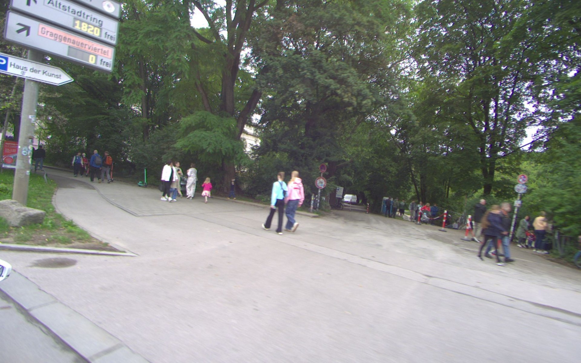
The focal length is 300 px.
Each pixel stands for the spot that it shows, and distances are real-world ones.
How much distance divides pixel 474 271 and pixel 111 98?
27.8 meters

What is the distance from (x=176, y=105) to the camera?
15465 mm

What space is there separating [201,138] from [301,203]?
6796mm

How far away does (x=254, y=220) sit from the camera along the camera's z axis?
33.2 ft

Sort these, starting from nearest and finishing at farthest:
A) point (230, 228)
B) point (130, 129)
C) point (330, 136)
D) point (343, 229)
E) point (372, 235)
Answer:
point (230, 228), point (372, 235), point (343, 229), point (330, 136), point (130, 129)

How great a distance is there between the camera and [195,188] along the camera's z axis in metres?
14.3

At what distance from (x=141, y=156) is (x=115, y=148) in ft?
12.9

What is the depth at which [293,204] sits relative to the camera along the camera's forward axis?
8603mm

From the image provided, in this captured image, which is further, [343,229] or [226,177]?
[226,177]

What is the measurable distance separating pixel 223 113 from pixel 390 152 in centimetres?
2949

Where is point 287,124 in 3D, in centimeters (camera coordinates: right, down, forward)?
(-20, -324, 1535)

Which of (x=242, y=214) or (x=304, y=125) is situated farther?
(x=304, y=125)

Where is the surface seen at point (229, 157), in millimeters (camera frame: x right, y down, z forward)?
(-3485, -1712, 16628)

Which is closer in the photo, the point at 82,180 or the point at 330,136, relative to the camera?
the point at 330,136

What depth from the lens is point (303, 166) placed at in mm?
14587

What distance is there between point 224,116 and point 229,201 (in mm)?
5047

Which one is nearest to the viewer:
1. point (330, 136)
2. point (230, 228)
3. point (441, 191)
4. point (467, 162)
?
point (230, 228)

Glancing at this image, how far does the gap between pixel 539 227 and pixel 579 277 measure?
6.59 metres

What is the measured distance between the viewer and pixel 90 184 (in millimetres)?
16025

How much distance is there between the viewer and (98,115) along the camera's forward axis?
2438 centimetres

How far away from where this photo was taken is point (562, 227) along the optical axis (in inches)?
424

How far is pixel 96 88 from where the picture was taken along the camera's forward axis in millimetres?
25422

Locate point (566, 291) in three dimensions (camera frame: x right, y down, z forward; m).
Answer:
(5.35, 1.91, 5.82)
